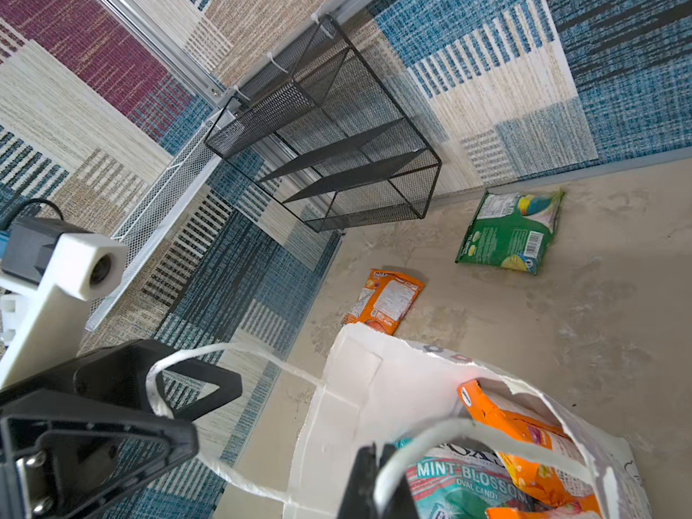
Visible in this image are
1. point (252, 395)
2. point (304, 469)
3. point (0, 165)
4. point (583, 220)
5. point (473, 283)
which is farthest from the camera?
point (252, 395)

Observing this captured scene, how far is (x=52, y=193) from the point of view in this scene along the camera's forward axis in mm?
660

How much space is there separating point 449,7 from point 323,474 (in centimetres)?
53.4

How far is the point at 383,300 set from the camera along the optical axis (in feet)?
2.16

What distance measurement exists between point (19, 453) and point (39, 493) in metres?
0.02

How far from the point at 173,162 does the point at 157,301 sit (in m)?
0.26

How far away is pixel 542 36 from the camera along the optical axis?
0.45m

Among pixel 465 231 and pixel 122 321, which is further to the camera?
pixel 122 321

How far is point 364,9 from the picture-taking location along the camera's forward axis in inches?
21.09

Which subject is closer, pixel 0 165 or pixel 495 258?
pixel 495 258

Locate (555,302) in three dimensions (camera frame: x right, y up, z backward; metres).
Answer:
(0.280, -0.054, -0.457)

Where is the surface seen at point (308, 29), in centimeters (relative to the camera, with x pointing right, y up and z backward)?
(-5.4, 32.7, -56.1)

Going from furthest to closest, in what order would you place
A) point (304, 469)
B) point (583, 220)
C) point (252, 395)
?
point (252, 395), point (583, 220), point (304, 469)

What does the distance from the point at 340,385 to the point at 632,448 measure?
29.8 cm

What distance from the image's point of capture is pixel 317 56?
1.848 feet

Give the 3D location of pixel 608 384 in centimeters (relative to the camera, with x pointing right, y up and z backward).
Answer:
(28.6, -12.7, -36.7)

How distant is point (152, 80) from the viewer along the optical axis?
0.76 m

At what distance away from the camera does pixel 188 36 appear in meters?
0.72

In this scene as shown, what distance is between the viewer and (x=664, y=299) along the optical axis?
372 millimetres

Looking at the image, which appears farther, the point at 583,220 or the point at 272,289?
the point at 272,289

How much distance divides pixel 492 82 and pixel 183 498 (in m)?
0.93

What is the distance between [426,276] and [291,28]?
45.4 centimetres

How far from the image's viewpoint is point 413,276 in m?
0.68
